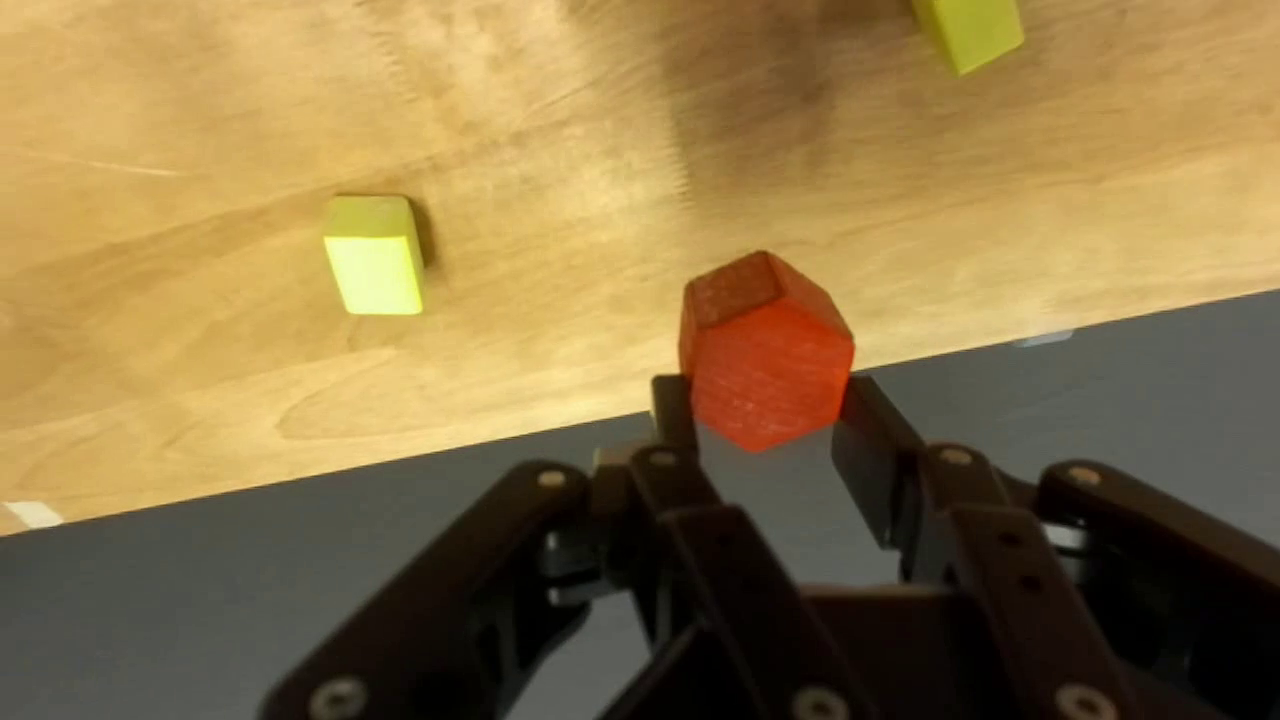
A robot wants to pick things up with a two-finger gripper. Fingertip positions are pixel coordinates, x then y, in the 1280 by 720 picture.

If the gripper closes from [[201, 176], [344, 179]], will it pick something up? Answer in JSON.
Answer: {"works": false, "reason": "finger_hits_object"}

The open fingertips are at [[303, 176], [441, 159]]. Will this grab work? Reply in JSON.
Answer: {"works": false, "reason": "slips"}

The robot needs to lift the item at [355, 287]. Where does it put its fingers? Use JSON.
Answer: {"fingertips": [[302, 249], [484, 238]]}

